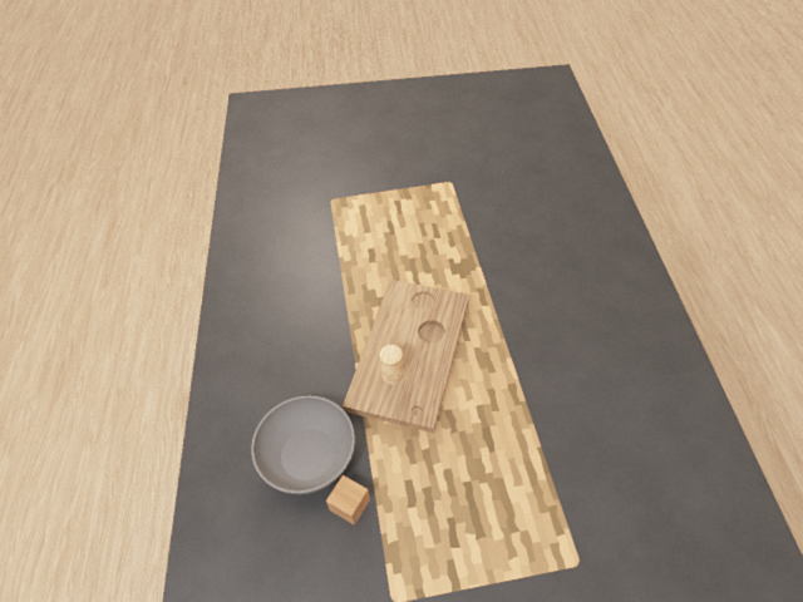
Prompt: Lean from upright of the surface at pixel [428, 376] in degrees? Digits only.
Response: 90

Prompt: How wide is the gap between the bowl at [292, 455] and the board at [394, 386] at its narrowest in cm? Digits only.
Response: 1.9

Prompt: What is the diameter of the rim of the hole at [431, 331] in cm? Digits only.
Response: 3.8

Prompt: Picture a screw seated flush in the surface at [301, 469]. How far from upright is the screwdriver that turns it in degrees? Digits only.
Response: 0

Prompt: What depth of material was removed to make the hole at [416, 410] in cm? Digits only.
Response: 0.5

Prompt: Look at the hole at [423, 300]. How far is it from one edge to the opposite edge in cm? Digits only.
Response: 3.2

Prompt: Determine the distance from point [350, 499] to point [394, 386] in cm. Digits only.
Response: 16.0

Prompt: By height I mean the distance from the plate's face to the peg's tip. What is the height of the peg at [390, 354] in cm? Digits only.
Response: 5.1

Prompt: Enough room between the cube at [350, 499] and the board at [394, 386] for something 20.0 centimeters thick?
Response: no

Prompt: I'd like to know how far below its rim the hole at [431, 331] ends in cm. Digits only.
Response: 1.0

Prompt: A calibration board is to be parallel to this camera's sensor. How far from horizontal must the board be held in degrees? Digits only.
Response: 37

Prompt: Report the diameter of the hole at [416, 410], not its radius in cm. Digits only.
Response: 1.3

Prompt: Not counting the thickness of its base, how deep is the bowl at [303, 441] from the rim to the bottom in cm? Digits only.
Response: 3.6

